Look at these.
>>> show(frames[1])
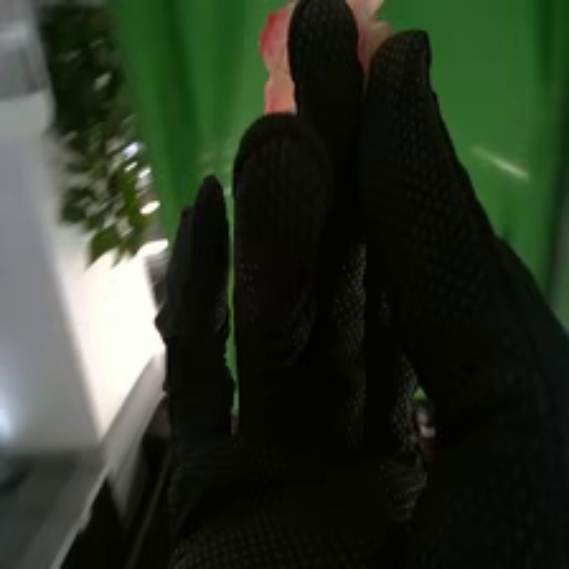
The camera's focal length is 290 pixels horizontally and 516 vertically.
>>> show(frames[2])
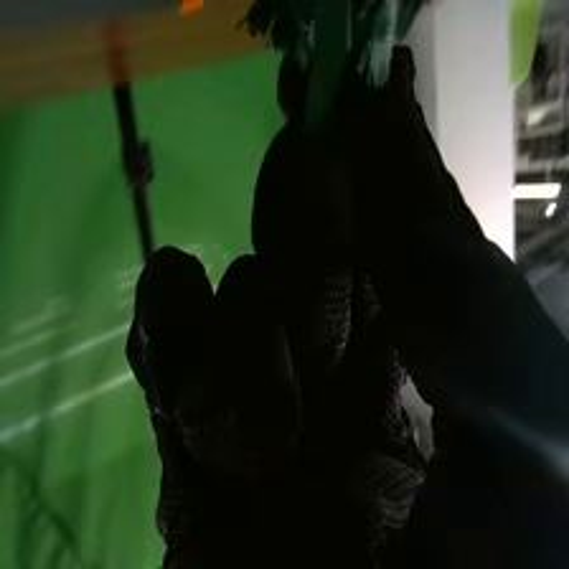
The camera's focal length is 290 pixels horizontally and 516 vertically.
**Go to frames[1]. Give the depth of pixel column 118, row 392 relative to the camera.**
9.8 feet

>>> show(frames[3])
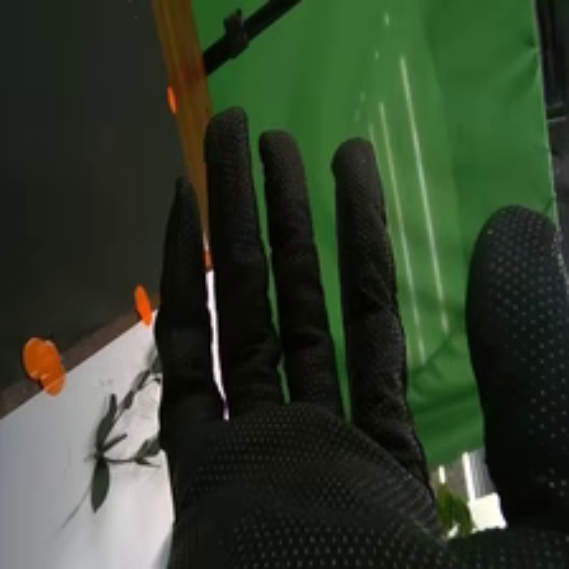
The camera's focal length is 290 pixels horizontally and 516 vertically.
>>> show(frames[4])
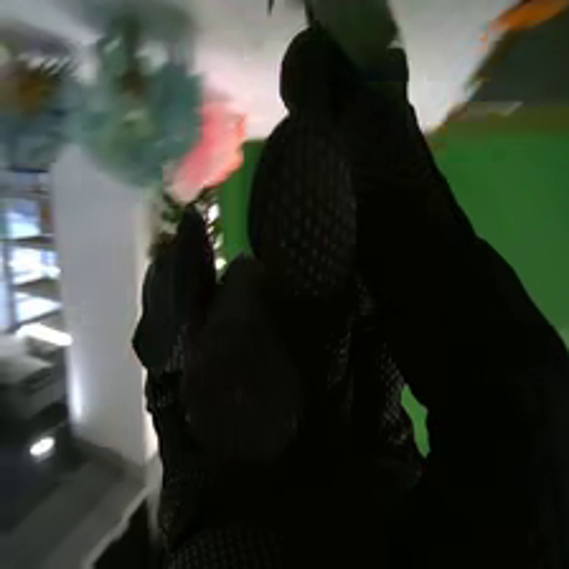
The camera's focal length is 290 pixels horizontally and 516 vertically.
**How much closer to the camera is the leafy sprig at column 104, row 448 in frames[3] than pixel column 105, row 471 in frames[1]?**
8.4 feet

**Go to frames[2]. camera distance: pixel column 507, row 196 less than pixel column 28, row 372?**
no

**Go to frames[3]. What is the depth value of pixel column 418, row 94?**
4.1 feet

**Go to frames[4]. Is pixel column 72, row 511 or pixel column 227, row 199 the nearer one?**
pixel column 227, row 199

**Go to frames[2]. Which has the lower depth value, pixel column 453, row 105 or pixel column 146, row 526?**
pixel column 146, row 526

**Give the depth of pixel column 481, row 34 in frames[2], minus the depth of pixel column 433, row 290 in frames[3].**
2.5 feet

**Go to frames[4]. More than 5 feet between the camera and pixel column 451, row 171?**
no

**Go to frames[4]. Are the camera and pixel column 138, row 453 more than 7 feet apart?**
yes

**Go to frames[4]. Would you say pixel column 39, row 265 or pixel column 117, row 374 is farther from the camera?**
pixel column 39, row 265

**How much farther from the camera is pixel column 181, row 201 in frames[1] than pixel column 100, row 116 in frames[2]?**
0.6 feet

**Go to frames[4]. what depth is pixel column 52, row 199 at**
9.7 feet

